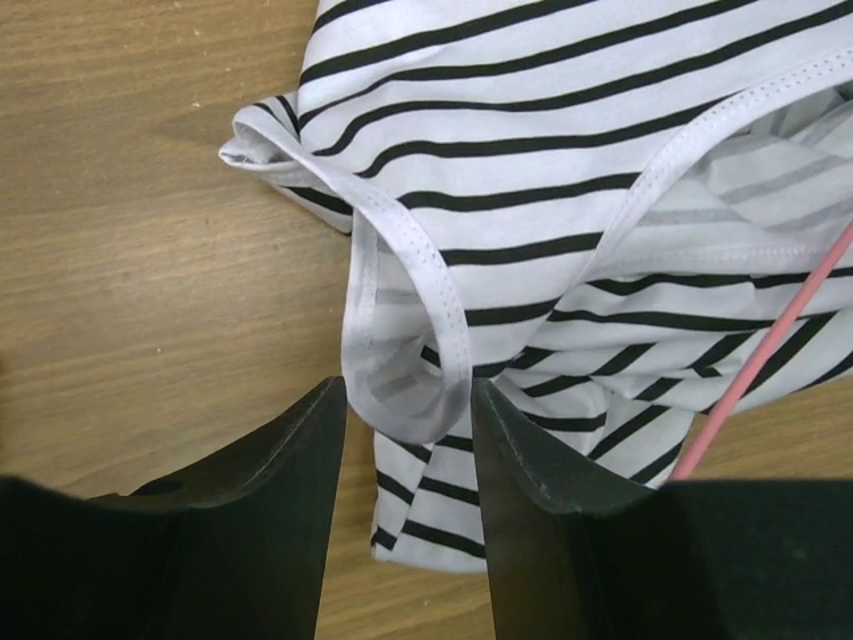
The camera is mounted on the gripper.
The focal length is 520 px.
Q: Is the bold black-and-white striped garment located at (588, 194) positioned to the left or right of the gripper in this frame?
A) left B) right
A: B)
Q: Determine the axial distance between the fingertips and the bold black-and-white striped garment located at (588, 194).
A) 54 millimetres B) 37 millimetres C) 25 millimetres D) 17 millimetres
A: A)
